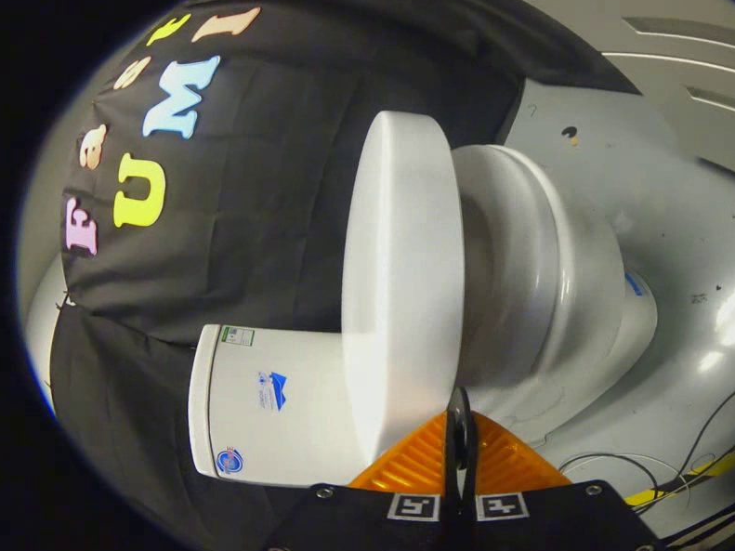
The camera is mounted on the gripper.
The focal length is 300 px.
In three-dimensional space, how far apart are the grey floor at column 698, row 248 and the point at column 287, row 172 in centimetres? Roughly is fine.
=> 111
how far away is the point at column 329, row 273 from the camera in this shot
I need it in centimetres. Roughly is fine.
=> 114
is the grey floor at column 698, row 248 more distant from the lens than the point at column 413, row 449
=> Yes
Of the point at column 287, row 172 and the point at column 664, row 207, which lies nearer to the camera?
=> point at column 664, row 207
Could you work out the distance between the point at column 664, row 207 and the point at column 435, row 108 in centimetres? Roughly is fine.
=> 80
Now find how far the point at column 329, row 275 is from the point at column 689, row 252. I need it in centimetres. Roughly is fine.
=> 108
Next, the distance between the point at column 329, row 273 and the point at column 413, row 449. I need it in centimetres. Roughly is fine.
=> 106
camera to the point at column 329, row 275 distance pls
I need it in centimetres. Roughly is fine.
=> 115
